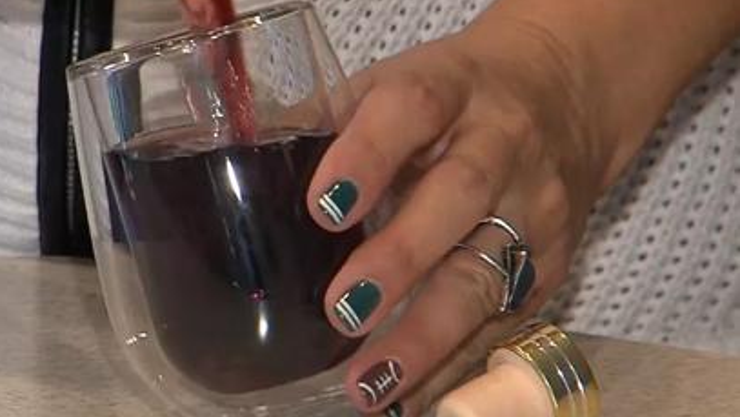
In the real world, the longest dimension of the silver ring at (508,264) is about 1.0 inches.
